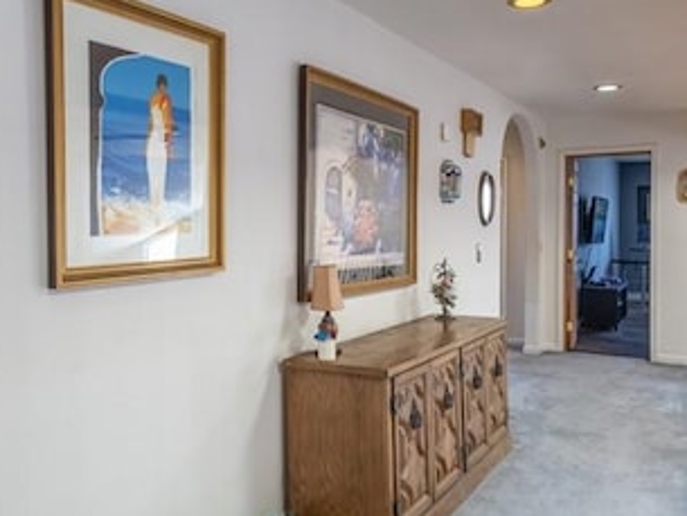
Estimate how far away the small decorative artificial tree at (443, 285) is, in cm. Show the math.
Endpoints: (443, 258), (446, 320)
True span: about 34.1 cm
Span in pixels = sqrt((446 - 443)^2 + (320 - 258)^2) = 62 px
Focal length: about 710 px
Depth = focal length * true span / span in pixels = 710 * 34.1 / 62 = 390.5 cm
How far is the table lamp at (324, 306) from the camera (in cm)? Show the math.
Endpoints: (326, 262), (326, 360)
True span: about 39.1 cm
Span in pixels = 360 - 262 = 98 px
Depth = focal length * true span / span in pixels = 710 * 39.1 / 98 = 283.3 cm
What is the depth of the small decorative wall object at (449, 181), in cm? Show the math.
Endpoints: (450, 159), (450, 204)
True span: about 28.8 cm
Span in pixels = 204 - 159 = 45 px
Depth = focal length * true span / span in pixels = 710 * 28.8 / 45 = 454.4 cm
